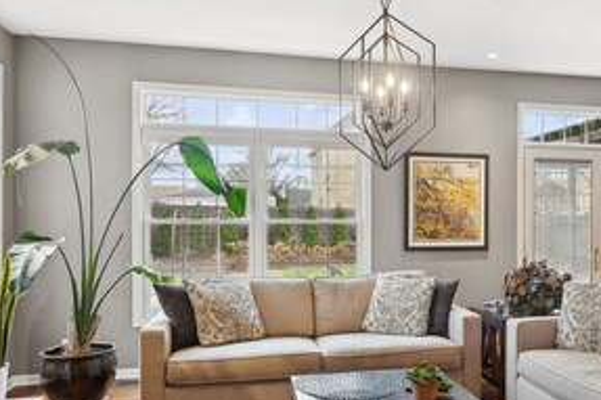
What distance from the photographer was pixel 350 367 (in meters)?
3.62

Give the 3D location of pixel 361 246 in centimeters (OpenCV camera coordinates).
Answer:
(56, 41, 505)

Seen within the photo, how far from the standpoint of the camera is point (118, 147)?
192 inches

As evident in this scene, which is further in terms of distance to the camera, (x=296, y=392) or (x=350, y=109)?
(x=350, y=109)

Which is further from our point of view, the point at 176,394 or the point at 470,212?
the point at 470,212

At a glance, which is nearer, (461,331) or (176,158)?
(461,331)

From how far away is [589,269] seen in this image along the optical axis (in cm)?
531

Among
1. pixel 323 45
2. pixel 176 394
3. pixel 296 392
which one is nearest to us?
pixel 296 392

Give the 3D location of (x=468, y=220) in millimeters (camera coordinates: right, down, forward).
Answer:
(1532, 194, 5108)

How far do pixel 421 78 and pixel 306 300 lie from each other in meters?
2.22

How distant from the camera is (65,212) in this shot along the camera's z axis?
4.83 m

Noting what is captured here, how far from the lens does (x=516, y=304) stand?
150 inches

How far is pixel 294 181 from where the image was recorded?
505 cm

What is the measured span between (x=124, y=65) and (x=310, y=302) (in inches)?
94.5

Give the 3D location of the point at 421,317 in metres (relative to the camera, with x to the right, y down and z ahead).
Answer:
(0.85, 0.81, 3.92)

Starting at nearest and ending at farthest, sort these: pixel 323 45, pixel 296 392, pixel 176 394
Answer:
pixel 296 392, pixel 176 394, pixel 323 45

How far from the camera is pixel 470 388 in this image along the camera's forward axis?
372 centimetres

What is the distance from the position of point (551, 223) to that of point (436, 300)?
2005 mm

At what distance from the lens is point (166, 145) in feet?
16.3

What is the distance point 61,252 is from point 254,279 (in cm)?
148

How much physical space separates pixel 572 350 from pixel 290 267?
2485 millimetres

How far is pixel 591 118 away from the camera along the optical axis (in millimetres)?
5388

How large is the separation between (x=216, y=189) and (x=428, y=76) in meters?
2.25
